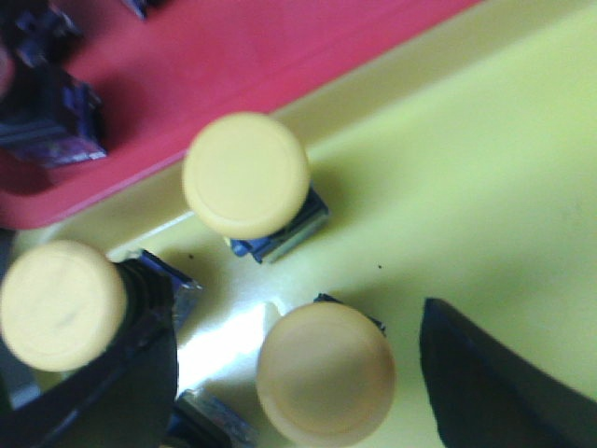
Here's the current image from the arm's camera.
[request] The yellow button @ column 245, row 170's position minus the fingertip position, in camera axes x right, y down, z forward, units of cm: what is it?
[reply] (-1.8, -4.5, 2.1)
